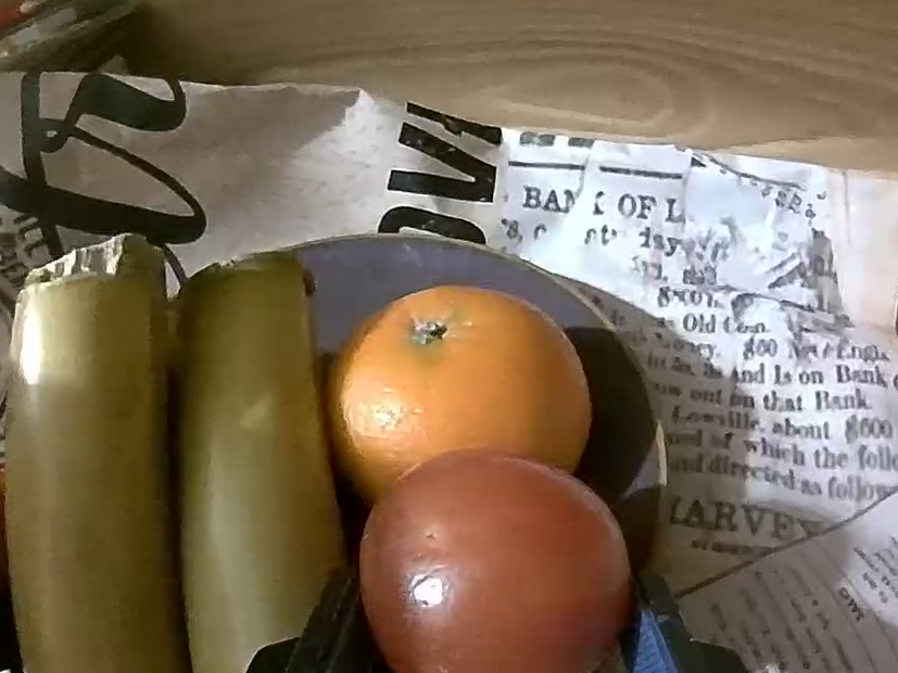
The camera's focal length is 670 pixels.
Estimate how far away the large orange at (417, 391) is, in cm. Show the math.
Actual span ≈ 5.8 cm
Edges: (326, 405), (583, 367)
Apparent span = √((583 − 326)² + (405 − 367)²) = 260 px
Depth = focal length × actual span ÷ apparent span = 670 × 5.8 ÷ 260 = 14.9 cm
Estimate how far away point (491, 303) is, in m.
0.151
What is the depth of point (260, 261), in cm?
14.3
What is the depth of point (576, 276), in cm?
24.2
